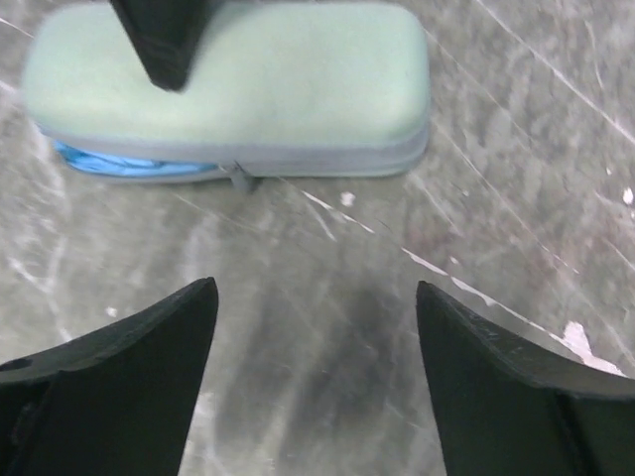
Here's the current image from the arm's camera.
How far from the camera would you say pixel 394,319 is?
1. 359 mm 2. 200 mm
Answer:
2
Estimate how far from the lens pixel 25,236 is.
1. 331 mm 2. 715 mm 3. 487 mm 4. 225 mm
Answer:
4
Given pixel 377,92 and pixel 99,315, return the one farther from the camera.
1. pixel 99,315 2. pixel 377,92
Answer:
1
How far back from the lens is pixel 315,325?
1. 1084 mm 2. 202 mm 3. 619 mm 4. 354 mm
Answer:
2
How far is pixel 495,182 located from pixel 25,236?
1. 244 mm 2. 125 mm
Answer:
1
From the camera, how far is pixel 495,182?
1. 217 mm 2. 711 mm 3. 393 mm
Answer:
1
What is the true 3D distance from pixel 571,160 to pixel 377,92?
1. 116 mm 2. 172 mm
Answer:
1
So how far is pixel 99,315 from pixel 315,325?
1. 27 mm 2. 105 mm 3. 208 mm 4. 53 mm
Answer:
2
